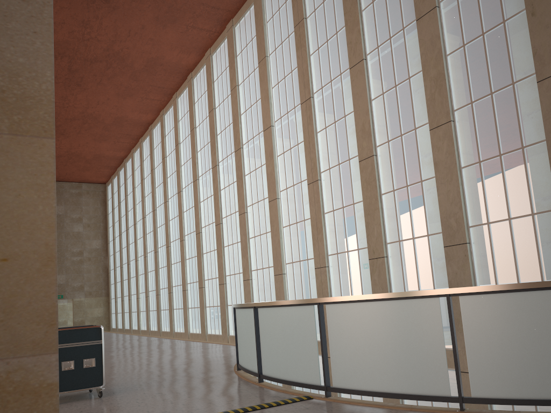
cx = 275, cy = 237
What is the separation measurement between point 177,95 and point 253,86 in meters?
12.0

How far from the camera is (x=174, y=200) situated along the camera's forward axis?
35475 millimetres

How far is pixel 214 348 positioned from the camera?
19.9m

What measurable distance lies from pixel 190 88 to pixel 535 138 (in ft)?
81.7

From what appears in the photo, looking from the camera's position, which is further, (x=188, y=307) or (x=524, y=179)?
(x=188, y=307)

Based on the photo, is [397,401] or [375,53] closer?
[397,401]

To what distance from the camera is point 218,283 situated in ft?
91.4

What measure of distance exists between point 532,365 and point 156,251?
116 feet

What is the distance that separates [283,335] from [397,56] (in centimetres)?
1060

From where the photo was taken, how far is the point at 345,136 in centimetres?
1784

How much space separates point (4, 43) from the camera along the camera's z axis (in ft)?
15.0

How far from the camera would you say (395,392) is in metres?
7.44

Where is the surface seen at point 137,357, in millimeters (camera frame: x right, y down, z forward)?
(-5314, 4630, 18333)

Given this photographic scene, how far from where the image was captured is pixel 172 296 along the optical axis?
35.6m

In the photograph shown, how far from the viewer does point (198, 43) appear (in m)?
28.5

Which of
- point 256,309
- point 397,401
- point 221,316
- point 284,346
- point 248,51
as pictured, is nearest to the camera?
point 284,346

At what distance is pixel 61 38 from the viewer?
26945 mm

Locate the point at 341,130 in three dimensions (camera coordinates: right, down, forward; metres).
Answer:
(2.50, -4.05, 18.07)

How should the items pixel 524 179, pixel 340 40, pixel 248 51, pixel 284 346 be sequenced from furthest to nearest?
pixel 248 51, pixel 340 40, pixel 524 179, pixel 284 346

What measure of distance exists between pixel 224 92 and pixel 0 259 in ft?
81.2

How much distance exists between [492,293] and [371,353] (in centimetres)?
213

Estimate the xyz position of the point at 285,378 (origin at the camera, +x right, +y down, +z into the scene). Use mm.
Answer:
(198, 2803, 9450)

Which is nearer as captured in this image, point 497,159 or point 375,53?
point 497,159
